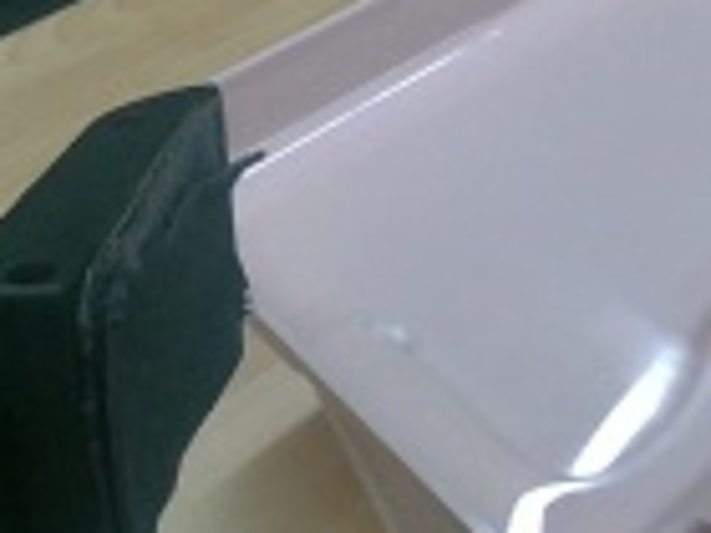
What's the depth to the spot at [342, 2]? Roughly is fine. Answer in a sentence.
Looking through the camera, the spot at [342, 2] is about 457 millimeters away.
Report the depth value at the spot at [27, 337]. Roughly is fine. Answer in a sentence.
From where the picture was taken, the spot at [27, 337] is about 76 millimeters away.
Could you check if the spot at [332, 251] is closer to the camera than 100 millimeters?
no
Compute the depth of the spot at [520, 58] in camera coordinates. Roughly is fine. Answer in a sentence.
The range from the camera to the spot at [520, 58] is 305 millimeters.
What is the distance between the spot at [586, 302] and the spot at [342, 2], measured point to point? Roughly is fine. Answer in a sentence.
The direct distance between the spot at [586, 302] and the spot at [342, 2] works out to 243 millimeters.
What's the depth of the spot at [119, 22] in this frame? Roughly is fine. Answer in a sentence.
In this image, the depth of the spot at [119, 22] is roughly 453 millimeters.
